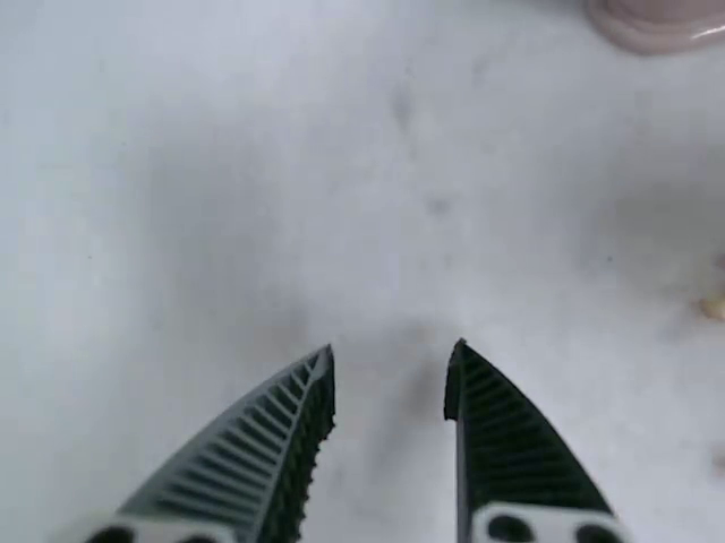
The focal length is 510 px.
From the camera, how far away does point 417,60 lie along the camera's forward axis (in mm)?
159

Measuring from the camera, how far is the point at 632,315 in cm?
13.8

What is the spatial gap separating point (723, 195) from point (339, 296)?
0.11m

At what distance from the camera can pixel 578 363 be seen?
0.14 meters

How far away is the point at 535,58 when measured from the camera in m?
0.15

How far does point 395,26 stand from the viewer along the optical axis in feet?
0.53

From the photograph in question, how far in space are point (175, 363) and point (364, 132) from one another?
9.8 centimetres

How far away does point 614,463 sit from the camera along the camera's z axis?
13.5 centimetres

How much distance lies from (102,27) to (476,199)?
0.15 m

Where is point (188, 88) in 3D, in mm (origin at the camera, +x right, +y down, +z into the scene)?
(-60, -64, 179)

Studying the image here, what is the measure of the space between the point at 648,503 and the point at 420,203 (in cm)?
10.1

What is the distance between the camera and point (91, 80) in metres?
0.19

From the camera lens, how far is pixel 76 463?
0.18 meters

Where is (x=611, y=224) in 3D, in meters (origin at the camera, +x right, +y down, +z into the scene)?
(0.068, -0.013, 0.141)

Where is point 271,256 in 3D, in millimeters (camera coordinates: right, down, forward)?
(-29, -6, 165)

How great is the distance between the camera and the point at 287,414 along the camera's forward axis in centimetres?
10.6

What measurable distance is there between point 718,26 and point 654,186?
4.4 cm

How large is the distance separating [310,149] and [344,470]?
100 mm
